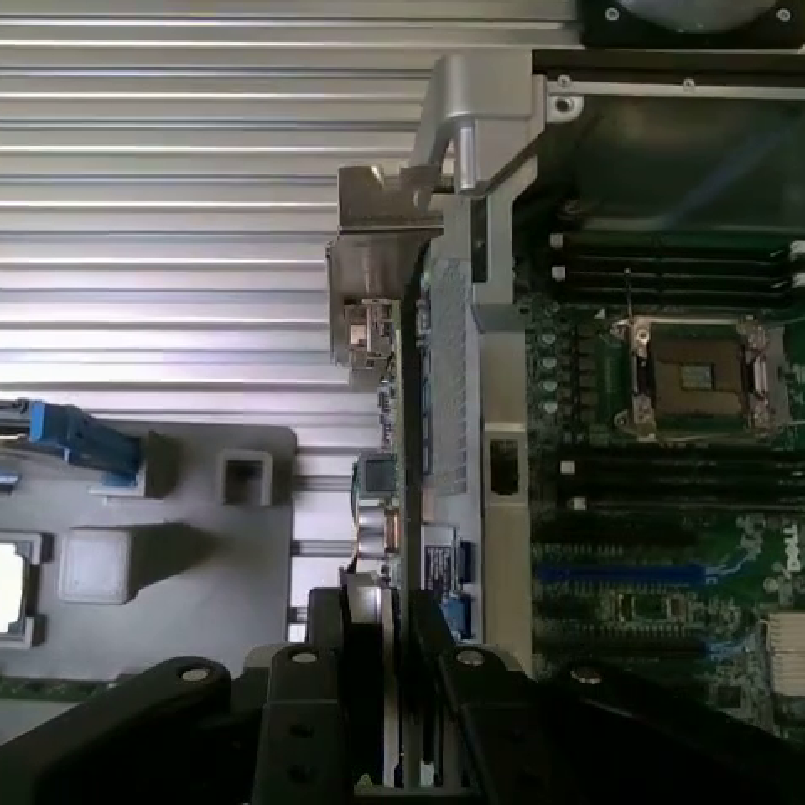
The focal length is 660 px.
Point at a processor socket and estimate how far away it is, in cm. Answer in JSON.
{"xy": [705, 376], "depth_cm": 39.1}
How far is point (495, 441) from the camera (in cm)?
23.9
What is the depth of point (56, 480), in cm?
40.3
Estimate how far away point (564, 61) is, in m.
0.261
